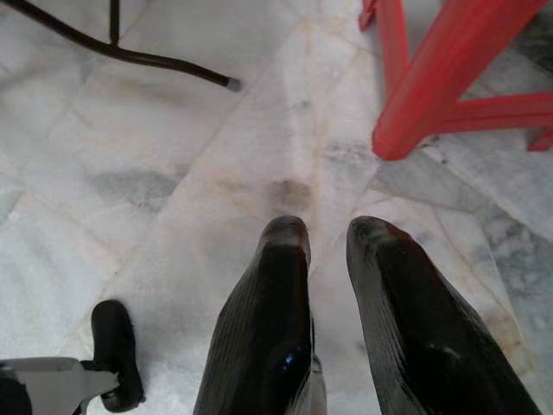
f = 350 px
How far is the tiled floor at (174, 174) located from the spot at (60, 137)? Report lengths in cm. 27.6 cm.
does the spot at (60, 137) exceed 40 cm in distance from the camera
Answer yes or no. Yes.
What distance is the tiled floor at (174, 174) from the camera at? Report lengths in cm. 71.7 cm.
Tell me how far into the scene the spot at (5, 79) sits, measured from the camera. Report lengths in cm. 81.5 cm.
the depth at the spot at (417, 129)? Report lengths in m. 0.577 m.
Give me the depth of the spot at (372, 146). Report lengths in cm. 70.5 cm.
